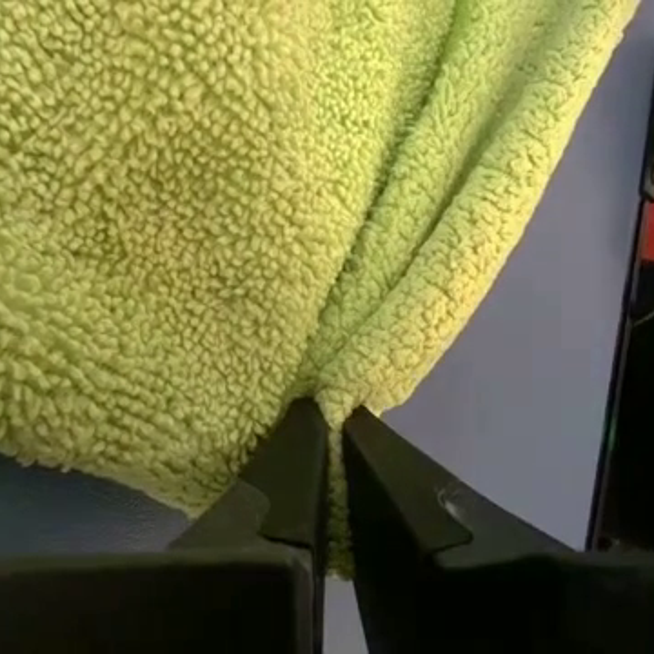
the towel located at (102, 220) horizontal side vs hand: left
EE-frame vertical error the towel located at (102, 220): up 41mm
